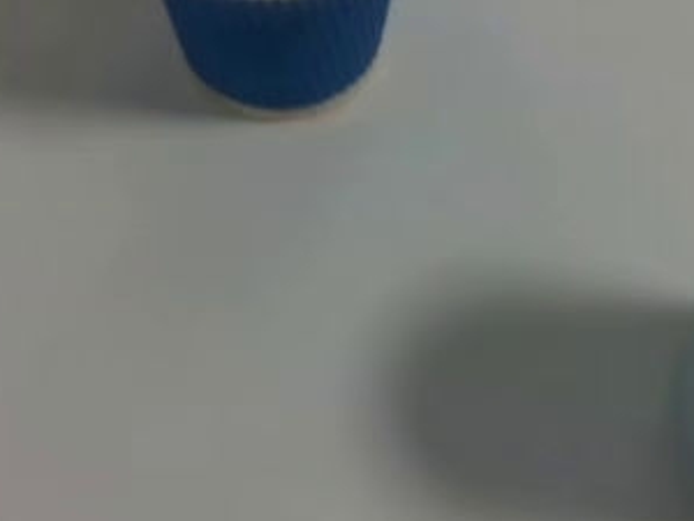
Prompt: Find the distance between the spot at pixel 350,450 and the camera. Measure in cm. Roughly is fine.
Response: 32 cm.

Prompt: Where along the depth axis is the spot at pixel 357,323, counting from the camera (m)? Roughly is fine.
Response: 0.33 m.

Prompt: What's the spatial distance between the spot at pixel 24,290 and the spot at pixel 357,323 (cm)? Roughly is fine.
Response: 8 cm.

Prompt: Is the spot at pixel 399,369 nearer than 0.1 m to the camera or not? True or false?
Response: False.

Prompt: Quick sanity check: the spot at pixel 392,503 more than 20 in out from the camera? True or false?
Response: False.

